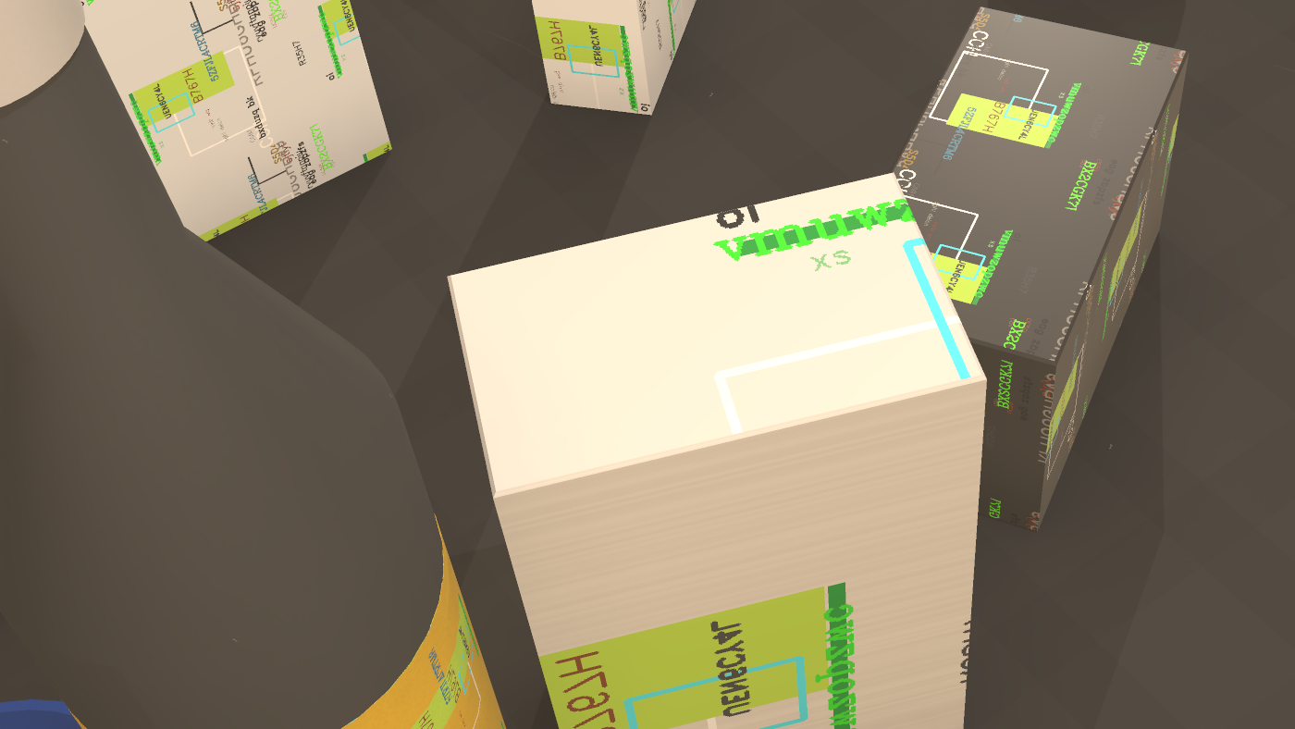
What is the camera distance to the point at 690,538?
36.7 cm

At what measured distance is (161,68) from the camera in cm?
56.4

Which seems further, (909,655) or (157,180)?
(909,655)

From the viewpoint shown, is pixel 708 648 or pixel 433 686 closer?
pixel 433 686

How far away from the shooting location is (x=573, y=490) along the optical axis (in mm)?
347

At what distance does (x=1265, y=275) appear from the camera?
56.4 cm

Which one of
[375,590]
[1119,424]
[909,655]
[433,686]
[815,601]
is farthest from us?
[1119,424]

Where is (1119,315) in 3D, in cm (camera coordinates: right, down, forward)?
(14.1, -1.5, 54.6)

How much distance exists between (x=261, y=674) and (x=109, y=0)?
301mm

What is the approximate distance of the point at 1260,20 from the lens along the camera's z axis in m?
0.64

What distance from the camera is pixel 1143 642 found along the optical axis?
0.49 m

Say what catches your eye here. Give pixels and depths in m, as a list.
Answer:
- box [1042, 222]: 0.486 m

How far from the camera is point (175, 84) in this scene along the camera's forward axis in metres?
0.57

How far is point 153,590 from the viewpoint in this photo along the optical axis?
28.7 cm

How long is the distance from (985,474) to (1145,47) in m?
0.13

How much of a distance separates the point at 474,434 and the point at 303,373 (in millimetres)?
260

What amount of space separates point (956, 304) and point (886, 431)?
12.4 centimetres

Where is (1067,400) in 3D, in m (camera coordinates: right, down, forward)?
(0.113, 0.010, 0.493)
